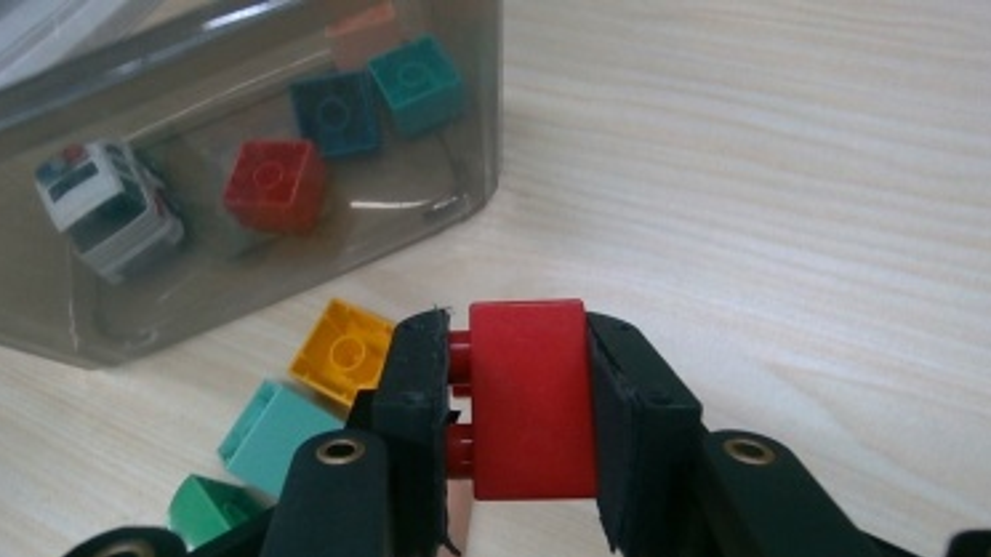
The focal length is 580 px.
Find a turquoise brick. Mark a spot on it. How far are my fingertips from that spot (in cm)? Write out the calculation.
Where the fingertips would meet: at (507, 364), depth: about 11.2 cm
Turquoise brick: at (281, 419), depth: about 18.9 cm
Forward = object depth - fingertip depth = 18.9 - 11.2 = 7.7 cm
Right of the fingertips: about -6.8 cm
Down from the fingertips: about 2.4 cm
Distance = sqrt(forward^2 + right^2 + down^2) = sqrt(7.7^2 + (-6.8)^2 + 2.4^2) = 10.5 cm
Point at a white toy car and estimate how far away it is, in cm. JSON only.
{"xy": [99, 193], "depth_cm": 14.8}
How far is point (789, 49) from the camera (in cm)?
25.2
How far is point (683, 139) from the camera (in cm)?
24.1
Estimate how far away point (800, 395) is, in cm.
19.4
